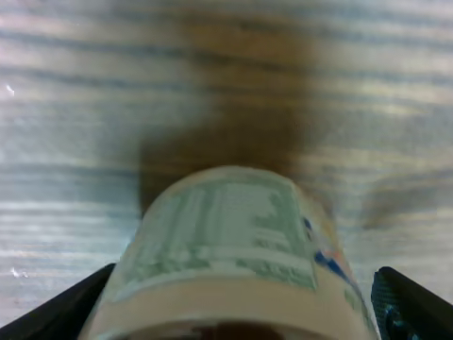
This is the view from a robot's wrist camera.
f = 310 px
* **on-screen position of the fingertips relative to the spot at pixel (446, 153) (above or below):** below
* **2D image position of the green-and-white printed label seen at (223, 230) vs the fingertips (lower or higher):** higher
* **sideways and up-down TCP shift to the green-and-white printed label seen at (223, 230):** 6 mm left / 31 mm up
